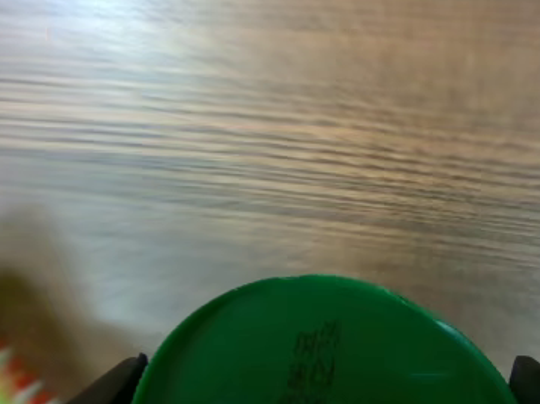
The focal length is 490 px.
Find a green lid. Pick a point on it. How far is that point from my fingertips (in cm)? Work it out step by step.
Where the fingertips would meet: pixel (330, 383), depth ≈ 9.5 cm
Green lid: pixel (310, 379), depth ≈ 7.4 cm
Forward = object depth - fingertip depth = 7.4 - 9.5 = -2.1 cm
Right of the fingertips ≈ -0.3 cm
Down from the fingertips ≈ -0.8 cm
Total distance = √(forward² + right² + down²) = √((-2.1)² + (-0.3)² + (-0.8)²) = 2.3 cm
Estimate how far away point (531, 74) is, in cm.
13.3
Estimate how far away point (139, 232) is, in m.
0.165
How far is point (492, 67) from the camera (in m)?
0.134
